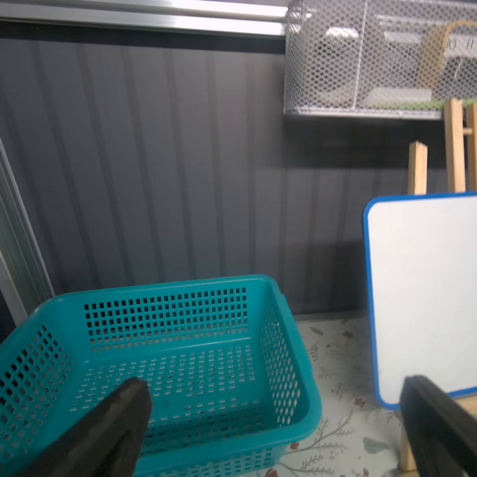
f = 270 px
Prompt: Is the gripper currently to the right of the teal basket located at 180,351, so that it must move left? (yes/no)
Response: yes

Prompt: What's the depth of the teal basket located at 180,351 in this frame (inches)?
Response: Roughly 17.6in from the viewpoint.

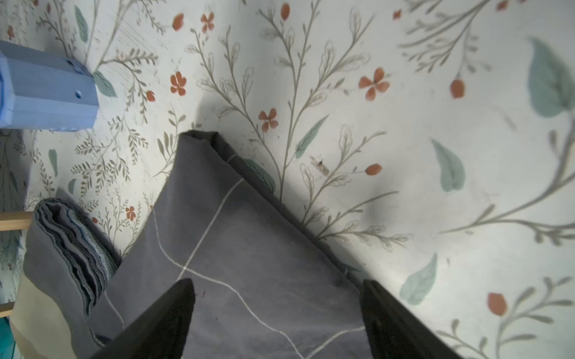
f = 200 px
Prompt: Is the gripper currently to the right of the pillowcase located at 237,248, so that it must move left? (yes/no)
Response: yes

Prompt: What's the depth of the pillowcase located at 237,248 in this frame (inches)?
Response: Roughly 5.1in from the viewpoint.

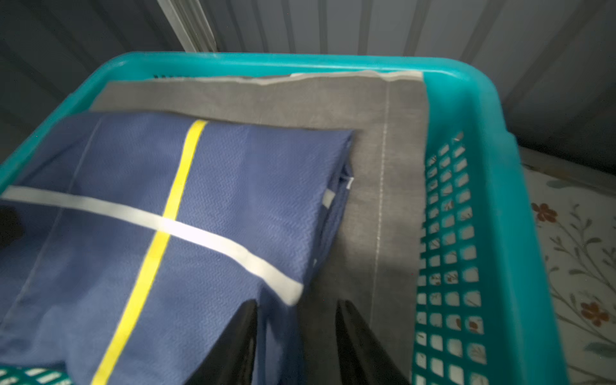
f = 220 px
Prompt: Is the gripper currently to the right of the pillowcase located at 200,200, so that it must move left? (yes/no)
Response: yes

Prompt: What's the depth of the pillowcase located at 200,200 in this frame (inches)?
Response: Roughly 4.6in from the viewpoint.

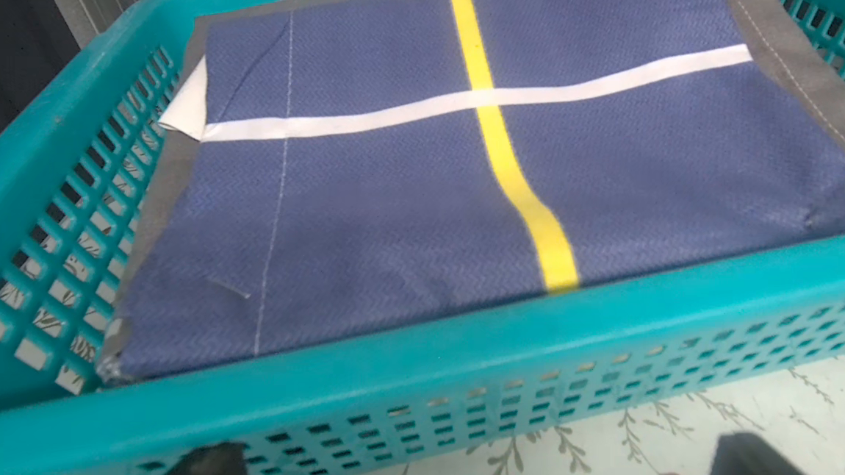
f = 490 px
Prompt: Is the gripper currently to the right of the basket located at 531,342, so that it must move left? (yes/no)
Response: no

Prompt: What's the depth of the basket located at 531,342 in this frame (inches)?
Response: Roughly 4.0in from the viewpoint.

